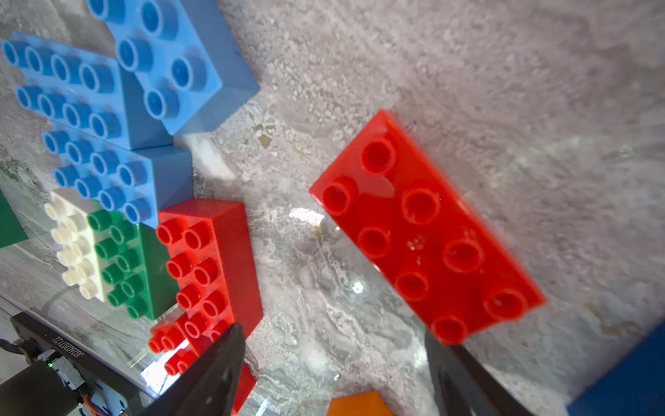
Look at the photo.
[request] Assuming identical actual sizes, which would cover fewer pixels: the green brick seen at (146, 289) or the blue brick seen at (176, 45)?
[reply] The green brick.
[request] Would the blue brick seen at (176, 45) sit on the right once the photo is rotated through 180 degrees?
[reply] Yes.
[request] If this photo were printed across a two-page spread, which page would the blue brick seen at (176, 45) be on, left or right?
[reply] Left.
[request] Using a camera frame where z increases straight out from the lens, is the z value of the green brick seen at (146, 289) larger than that of the blue brick seen at (176, 45)?
[reply] Yes.
